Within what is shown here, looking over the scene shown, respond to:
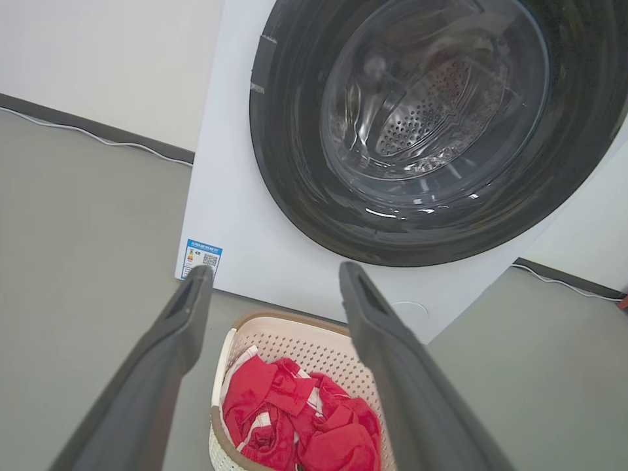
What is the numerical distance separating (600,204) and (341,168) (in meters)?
1.238

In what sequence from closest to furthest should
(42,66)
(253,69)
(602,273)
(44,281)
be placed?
1. (253,69)
2. (44,281)
3. (42,66)
4. (602,273)

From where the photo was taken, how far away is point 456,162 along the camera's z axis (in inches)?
22.33

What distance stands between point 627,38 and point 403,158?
0.962 ft

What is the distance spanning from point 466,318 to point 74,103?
1466 mm

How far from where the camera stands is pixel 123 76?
1.017 metres

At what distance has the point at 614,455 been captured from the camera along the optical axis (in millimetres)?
791

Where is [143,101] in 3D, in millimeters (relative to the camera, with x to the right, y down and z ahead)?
(-575, -454, 1062)

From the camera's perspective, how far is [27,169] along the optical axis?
81.6 cm

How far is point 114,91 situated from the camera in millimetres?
1040

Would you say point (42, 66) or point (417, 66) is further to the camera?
point (42, 66)

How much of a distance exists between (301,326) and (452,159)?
375mm

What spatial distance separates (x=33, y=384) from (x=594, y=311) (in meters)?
1.881

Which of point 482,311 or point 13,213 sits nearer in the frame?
point 13,213

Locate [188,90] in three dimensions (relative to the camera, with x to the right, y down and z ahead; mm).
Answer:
(-412, -474, 1046)

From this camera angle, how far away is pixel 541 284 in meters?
1.447

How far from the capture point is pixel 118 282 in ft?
2.128

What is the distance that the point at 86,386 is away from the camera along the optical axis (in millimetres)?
471

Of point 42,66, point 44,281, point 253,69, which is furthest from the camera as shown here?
point 42,66

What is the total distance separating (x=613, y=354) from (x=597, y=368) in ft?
0.610

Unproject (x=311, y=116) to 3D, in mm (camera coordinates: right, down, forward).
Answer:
(-5, -172, 481)

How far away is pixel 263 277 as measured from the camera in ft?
2.199

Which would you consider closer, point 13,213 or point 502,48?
point 502,48
